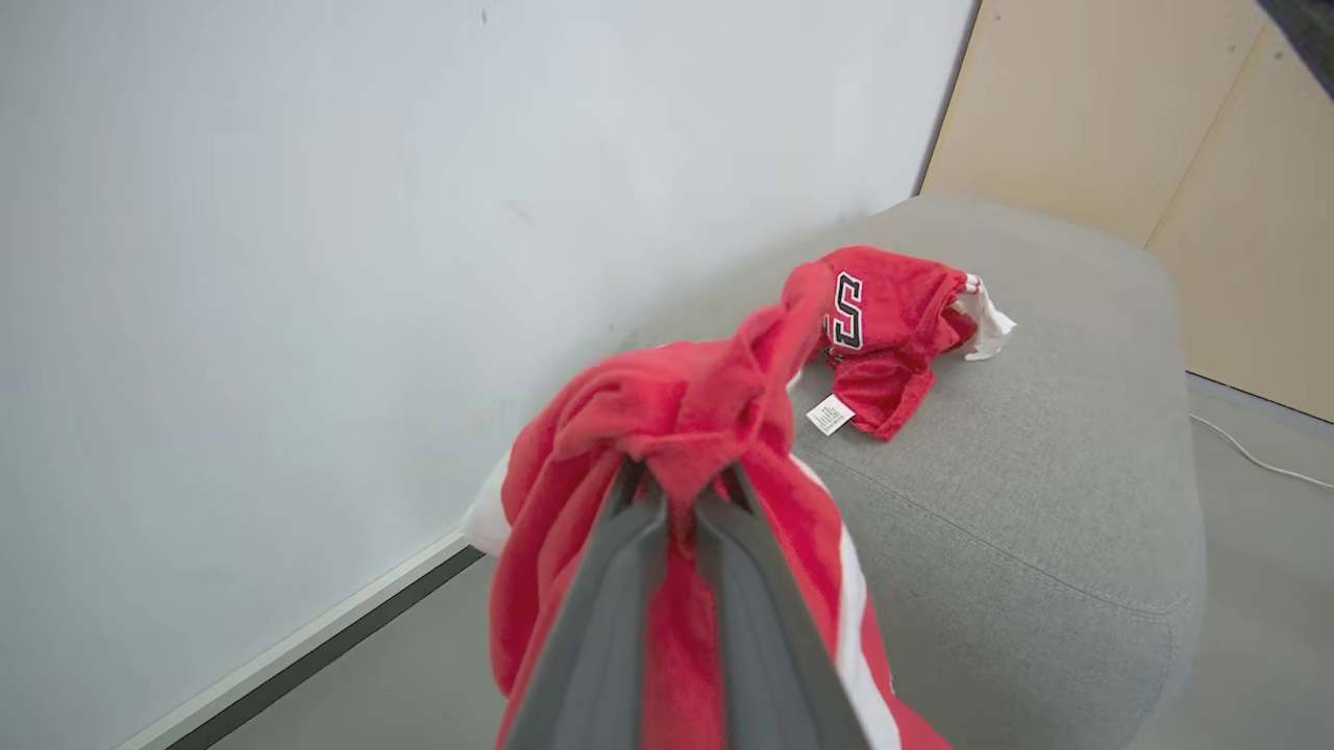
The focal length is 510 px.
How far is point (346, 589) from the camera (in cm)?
54.9
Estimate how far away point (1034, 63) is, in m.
1.122
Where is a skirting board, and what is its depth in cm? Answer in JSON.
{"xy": [238, 685], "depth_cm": 47.6}
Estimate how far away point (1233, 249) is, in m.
1.071
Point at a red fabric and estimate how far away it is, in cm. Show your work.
Location: (910, 326)
Opposite edges: (895, 254), (902, 427)
Size in the image = sqrt((902 - 895)**2 + (427 - 254)**2) = 173 px
Real size ~ 14.7 cm
Distance = focal length * real size / size in the image = 510 * 14.7 / 173 = 43.3 cm
